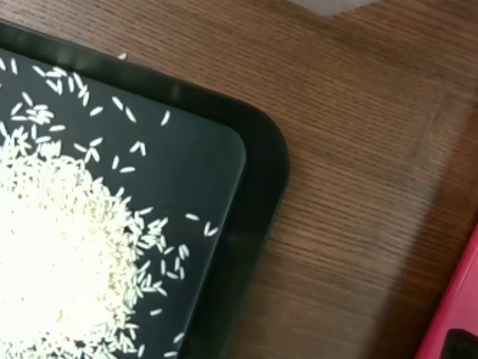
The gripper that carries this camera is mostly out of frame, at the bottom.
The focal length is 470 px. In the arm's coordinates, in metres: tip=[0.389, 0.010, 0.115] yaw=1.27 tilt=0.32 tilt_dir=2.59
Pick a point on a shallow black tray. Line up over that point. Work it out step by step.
Shallow black tray: at (260, 187)
Spot straight below the gripper: (193, 221)
Offset right in the image ≈ 0.030 m
Offset up in the image ≈ 0.017 m
Image right, in the arm's axes = (cos(yaw), sin(yaw)) = (cos(1.27), sin(1.27)) = (0.296, 0.955)
Image up, in the arm's axes = (-sin(yaw), cos(yaw)) = (-0.955, 0.296)
Move = offset right × image right + offset up × image up = 0.030 × (0.296, 0.955) + 0.017 × (-0.955, 0.296) = (-0.007, 0.034) m
New position = tip + move = (0.389, 0.010) + (-0.007, 0.034) = (0.382, 0.044) m
Length of the move = √((-0.007)² + 0.034²) = 0.035 m
Lined up to begin with (within 0.02 m)? 0.035 ≥ 0.02, so no
